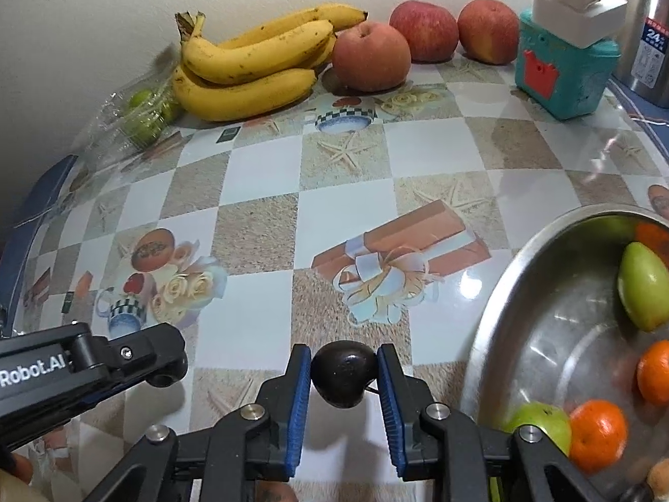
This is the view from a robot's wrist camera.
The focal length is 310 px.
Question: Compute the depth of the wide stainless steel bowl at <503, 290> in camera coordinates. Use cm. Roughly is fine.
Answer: That's 13 cm.

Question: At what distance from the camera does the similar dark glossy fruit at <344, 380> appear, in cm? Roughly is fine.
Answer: Roughly 11 cm.

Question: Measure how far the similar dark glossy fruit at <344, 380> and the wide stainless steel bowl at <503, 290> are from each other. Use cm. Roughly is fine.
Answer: Best guess: 8 cm.

